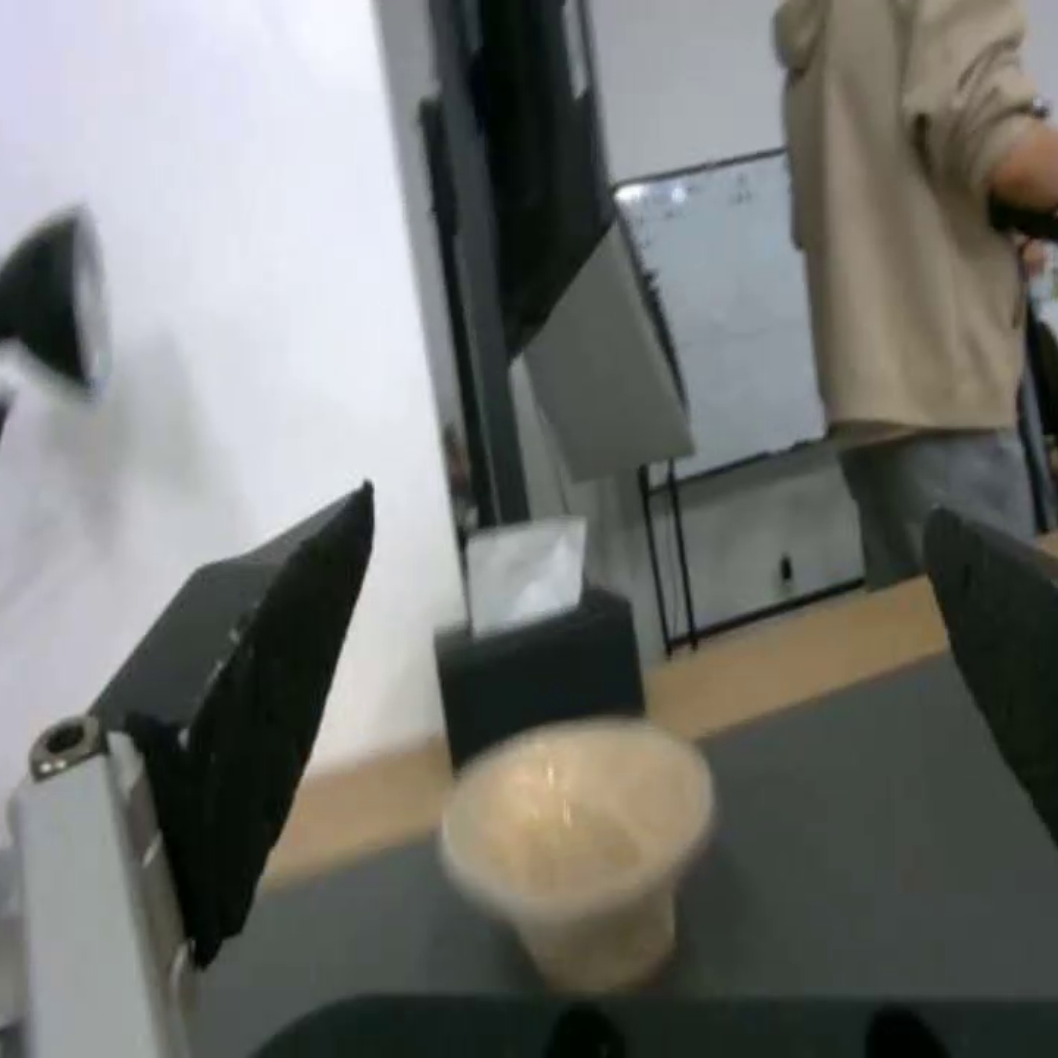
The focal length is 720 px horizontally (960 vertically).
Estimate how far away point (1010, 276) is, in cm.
122.4
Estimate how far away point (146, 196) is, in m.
0.767
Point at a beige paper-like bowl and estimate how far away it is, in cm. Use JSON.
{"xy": [575, 838], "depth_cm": 45.9}
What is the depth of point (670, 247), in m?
3.126
